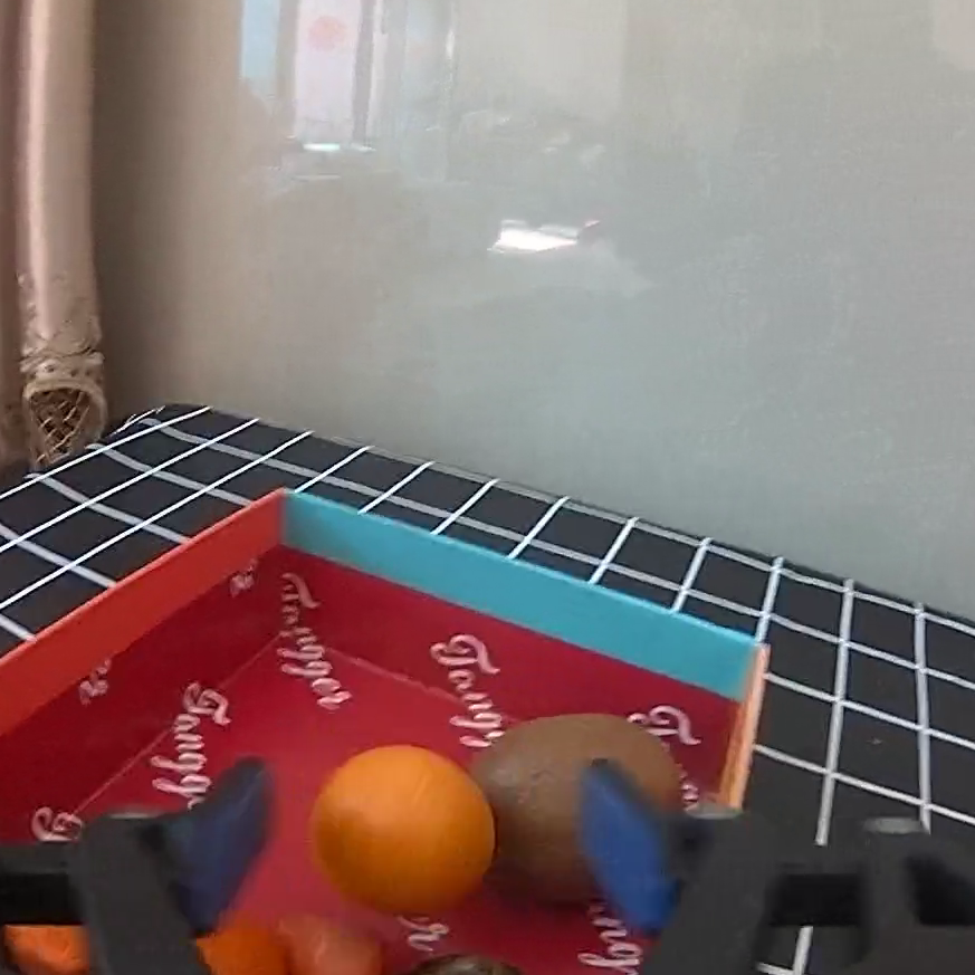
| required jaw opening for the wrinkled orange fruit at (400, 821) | 35 mm |
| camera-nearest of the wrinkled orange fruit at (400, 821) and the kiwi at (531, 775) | the wrinkled orange fruit |
